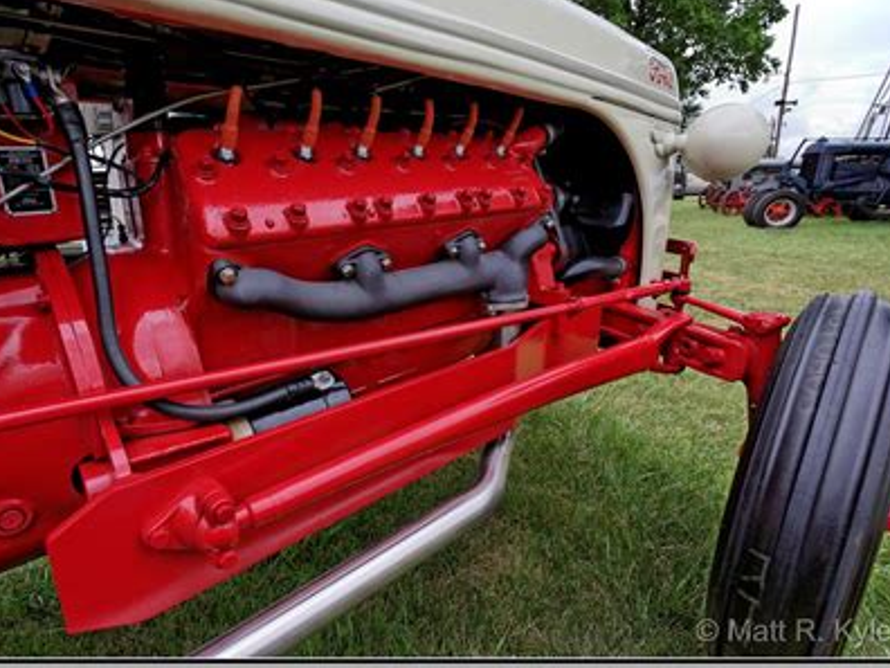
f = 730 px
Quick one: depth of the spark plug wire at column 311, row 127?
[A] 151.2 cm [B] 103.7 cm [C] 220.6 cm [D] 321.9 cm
[B] 103.7 cm
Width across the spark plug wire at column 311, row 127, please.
2.0 cm
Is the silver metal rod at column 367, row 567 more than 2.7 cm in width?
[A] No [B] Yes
[B] Yes
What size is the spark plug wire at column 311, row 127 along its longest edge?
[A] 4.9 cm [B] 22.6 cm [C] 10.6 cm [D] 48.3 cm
[C] 10.6 cm
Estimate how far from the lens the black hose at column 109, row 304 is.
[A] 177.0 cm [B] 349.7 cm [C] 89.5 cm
[C] 89.5 cm
